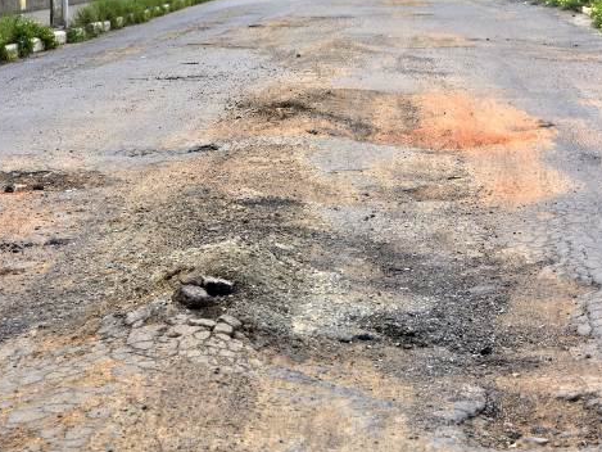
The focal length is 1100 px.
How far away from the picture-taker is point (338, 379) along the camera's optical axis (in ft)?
14.0

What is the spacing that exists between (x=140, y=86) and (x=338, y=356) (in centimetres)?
728

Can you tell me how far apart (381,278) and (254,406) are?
1.69 m

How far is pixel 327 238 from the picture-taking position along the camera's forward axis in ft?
19.8

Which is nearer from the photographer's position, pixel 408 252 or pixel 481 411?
pixel 481 411

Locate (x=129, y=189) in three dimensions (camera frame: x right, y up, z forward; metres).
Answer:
(-1.10, 0.23, 7.04)

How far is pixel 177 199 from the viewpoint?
6.58 metres

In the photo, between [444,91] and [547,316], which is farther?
[444,91]

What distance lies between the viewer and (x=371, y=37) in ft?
49.1

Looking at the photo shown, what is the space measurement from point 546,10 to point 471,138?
1419cm

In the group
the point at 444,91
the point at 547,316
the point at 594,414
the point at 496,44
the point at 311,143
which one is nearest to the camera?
the point at 594,414

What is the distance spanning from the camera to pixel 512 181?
24.2 ft

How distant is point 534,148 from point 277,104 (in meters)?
2.36

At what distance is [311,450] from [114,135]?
5511 millimetres

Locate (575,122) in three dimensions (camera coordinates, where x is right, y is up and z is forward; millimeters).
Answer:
(2311, 869, 9378)

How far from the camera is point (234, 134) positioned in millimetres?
8568

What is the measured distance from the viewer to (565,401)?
4241 mm

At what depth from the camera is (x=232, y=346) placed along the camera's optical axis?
4399mm

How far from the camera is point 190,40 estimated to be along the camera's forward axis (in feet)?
50.7

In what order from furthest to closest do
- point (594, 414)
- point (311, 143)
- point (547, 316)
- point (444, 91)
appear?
point (444, 91) → point (311, 143) → point (547, 316) → point (594, 414)

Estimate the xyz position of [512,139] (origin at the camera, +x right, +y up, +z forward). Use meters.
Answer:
(1.66, 0.68, 8.70)

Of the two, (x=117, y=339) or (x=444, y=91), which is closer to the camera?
(x=117, y=339)

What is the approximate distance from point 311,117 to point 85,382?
5.30 metres
